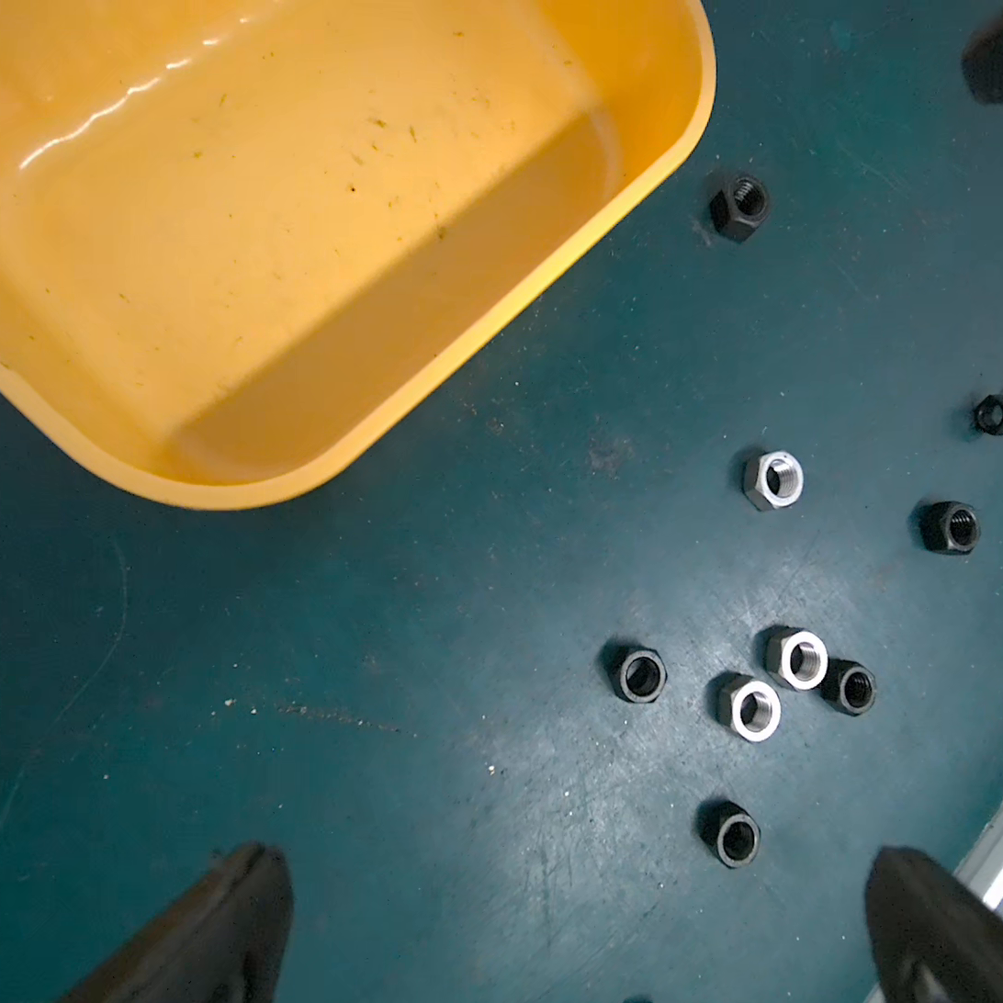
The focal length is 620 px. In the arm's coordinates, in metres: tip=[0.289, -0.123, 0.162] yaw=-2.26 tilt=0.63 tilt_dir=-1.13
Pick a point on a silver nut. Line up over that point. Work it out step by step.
Silver nut: at (775, 472)
Where the gripper would land: (462, 710)
Offset right in the picture ≈ 0.142 m
Offset up in the picture ≈ 0.095 m
Picture right, in the arm's axes = (cos(yaw), sin(yaw)) = (cos(-2.26), sin(-2.26)) = (-0.636, -0.772)
Picture up, in the arm's axes = (-sin(yaw), cos(yaw)) = (0.772, -0.636)
Move = offset right × picture right + offset up × picture up = 0.142 × (-0.636, -0.772) + 0.095 × (0.772, -0.636) = (-0.017, -0.170) m
New position = tip + move = (0.289, -0.123) + (-0.017, -0.170) = (0.272, -0.293) m
Length of the move = √((-0.017)² + (-0.170)²) = 0.171 m
Lined up before moving (within 0.02 m)? 0.171 ≥ 0.02, so no
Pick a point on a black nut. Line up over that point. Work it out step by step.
Black nut: at (738, 204)
Where the gripper would land: (462, 710)
Offset right in the picture ≈ 0.124 m
Offset up in the picture ≈ 0.212 m
Picture right, in the arm's axes = (cos(yaw), sin(yaw)) = (cos(-2.26), sin(-2.26)) = (-0.636, -0.772)
Picture up, in the arm's axes = (-sin(yaw), cos(yaw)) = (0.772, -0.636)
Move = offset right × picture right + offset up × picture up = 0.124 × (-0.636, -0.772) + 0.212 × (0.772, -0.636) = (0.085, -0.231) m
New position = tip + move = (0.289, -0.123) + (0.085, -0.231) = (0.374, -0.354) m
Length of the move = √(0.085² + (-0.231)²) = 0.246 m
Lined up before moving (within 0.02 m)? 0.246 ≥ 0.02, so no
